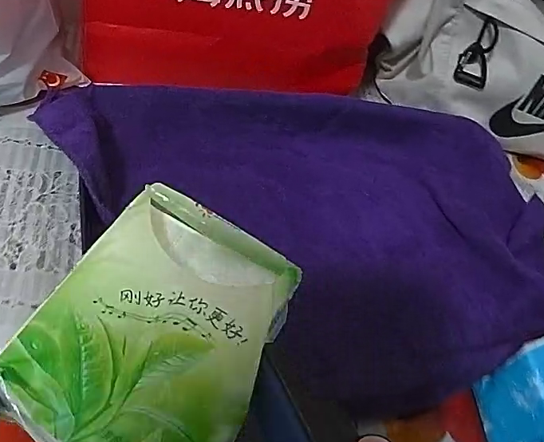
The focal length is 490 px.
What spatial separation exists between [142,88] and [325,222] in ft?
0.478

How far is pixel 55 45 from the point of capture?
0.321 metres

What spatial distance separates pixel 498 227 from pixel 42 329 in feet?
1.133

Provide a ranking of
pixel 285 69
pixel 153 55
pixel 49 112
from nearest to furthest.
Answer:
pixel 49 112 < pixel 153 55 < pixel 285 69

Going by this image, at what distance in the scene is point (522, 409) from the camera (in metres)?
0.233

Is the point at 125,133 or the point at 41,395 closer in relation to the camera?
the point at 41,395

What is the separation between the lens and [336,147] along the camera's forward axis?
36.6 cm

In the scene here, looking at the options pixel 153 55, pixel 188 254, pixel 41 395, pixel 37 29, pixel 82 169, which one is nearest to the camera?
pixel 41 395

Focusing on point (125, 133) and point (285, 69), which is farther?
point (285, 69)

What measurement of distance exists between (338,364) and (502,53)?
12.26 inches

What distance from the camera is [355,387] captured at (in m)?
0.215

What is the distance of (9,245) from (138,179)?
0.090m

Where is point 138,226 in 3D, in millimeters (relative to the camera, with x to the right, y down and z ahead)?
(-32, 1, 116)

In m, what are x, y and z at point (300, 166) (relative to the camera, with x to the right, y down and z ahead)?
(0.021, -0.038, 0.345)

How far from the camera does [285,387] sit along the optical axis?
0.317 ft

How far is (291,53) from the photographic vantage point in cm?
36.0

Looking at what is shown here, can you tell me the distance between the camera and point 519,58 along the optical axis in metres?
0.390

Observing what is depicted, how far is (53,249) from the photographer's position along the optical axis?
245mm

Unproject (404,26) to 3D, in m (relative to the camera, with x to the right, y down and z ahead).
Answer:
(0.124, -0.163, 0.393)

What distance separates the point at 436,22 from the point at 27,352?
1.327ft

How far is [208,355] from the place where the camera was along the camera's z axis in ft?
0.341

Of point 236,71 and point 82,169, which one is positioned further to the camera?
point 236,71

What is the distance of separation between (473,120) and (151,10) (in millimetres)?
286
